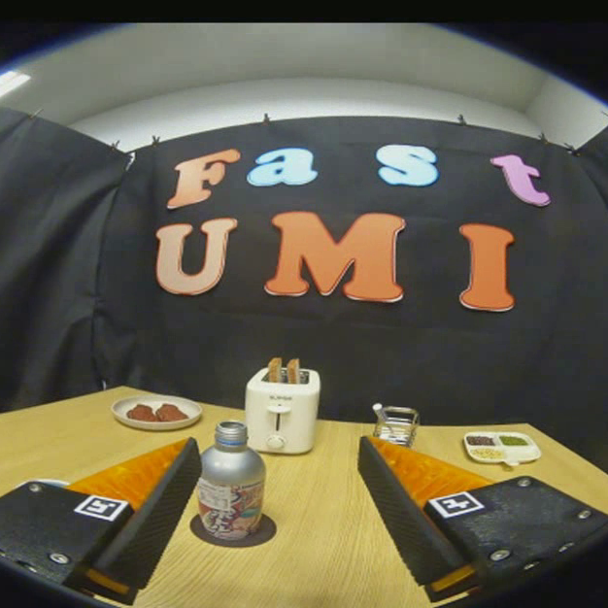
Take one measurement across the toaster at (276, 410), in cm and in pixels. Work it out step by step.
Real size ~ 12.9 cm
Edges: (245, 410), (317, 410)
Apparent size = 317 - 245 = 72 px
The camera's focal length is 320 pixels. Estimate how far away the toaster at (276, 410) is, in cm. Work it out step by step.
Distance from the camera = focal length * real size / apparent size = 320 * 12.9 / 72 = 57.3 cm
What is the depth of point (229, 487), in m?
0.267
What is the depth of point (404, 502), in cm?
8.1
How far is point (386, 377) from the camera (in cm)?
78.7
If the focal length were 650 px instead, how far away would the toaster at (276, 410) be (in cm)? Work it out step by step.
Distance from the camera = focal length * real size / apparent size = 650 * 12.9 / 72 = 116.5 cm
